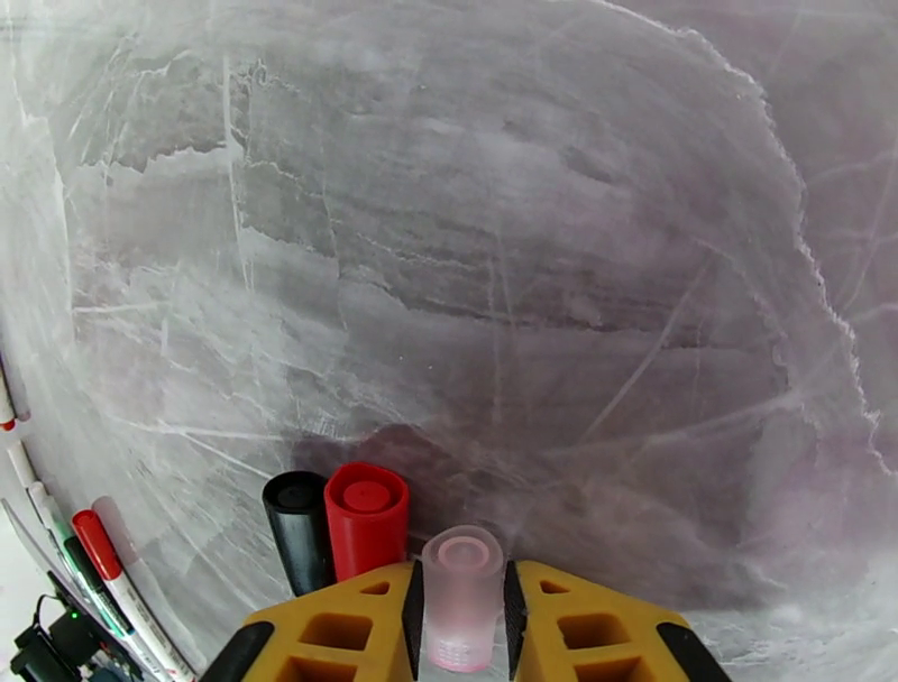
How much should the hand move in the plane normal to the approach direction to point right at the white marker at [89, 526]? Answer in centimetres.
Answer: 19.1 left, 7.3 down
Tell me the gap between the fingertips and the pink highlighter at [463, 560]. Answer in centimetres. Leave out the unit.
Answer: 0.9
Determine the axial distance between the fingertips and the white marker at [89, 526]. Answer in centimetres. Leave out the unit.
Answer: 4.7
